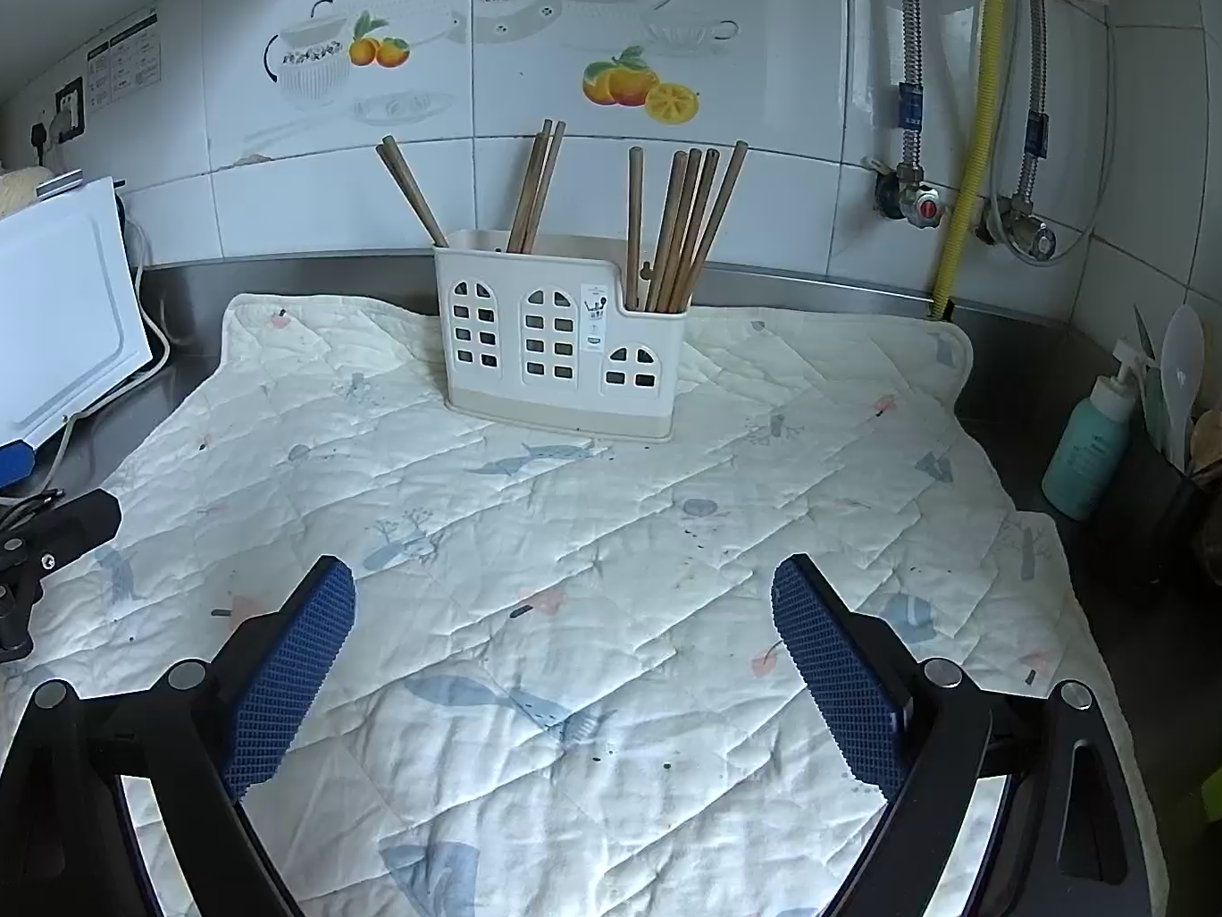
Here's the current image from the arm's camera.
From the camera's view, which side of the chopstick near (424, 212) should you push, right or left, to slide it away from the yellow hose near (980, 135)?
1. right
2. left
1
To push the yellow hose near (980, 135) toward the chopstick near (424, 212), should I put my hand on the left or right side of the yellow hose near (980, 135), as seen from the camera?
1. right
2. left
1
